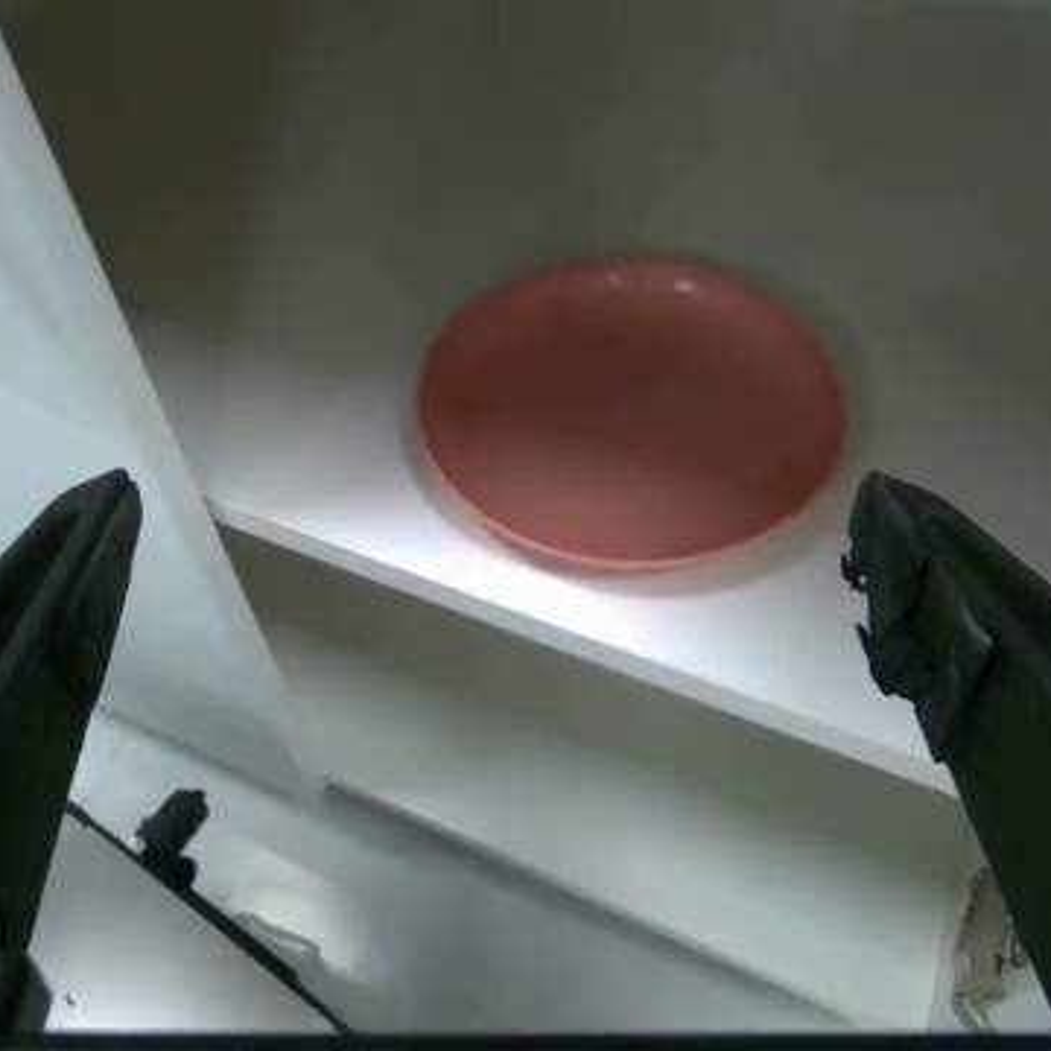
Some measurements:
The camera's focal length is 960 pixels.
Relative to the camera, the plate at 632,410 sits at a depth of 37.9 cm.
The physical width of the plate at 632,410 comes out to 16.2 cm.
